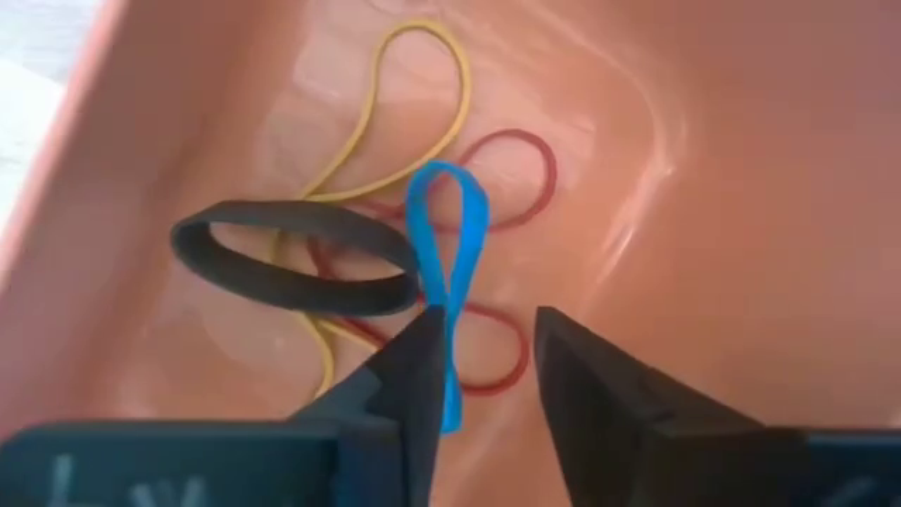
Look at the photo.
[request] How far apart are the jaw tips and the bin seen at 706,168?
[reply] 74 millimetres.
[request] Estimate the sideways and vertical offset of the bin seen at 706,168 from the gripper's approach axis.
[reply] Right by 60 millimetres; up by 33 millimetres.
